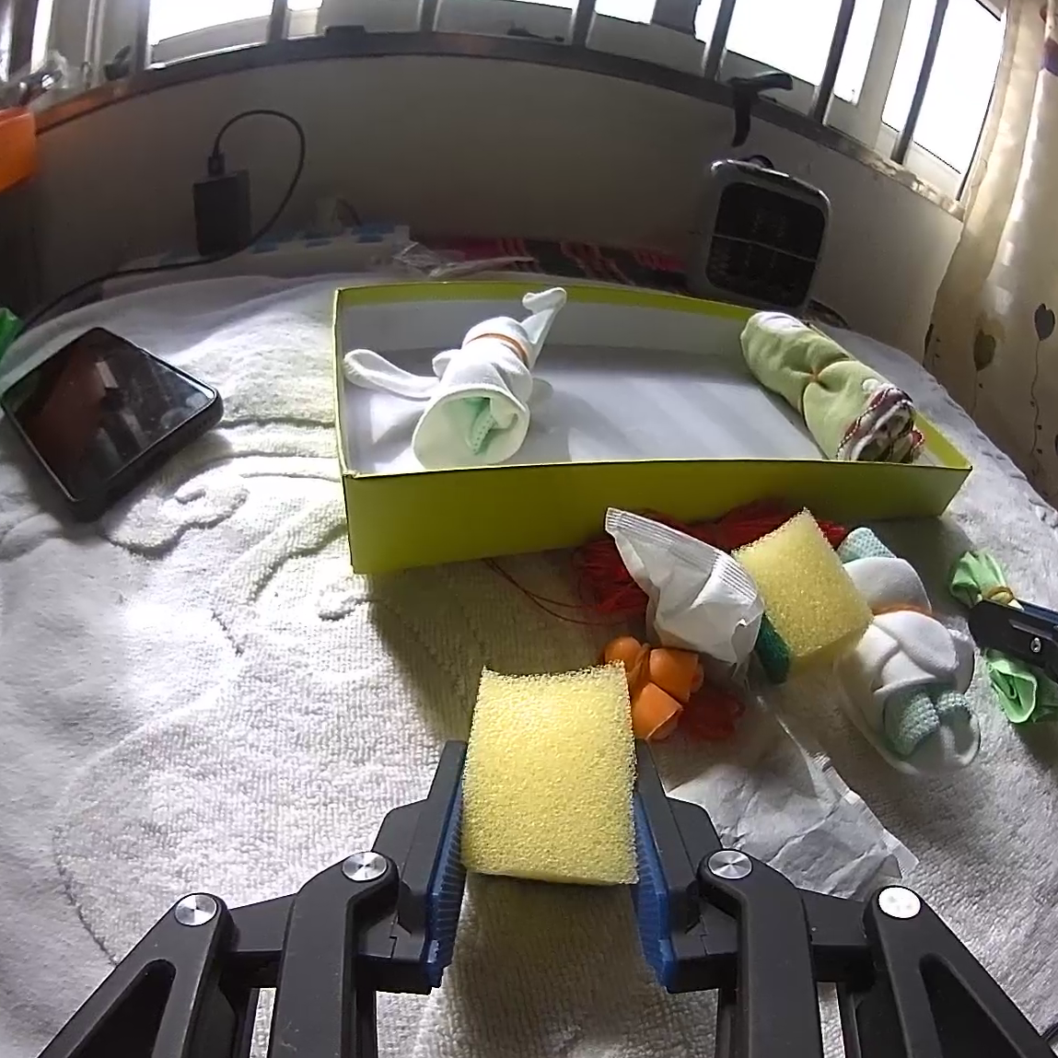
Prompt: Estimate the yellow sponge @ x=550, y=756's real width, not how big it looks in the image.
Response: 32 mm.

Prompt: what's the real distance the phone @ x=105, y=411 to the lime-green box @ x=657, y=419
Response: 241 mm.

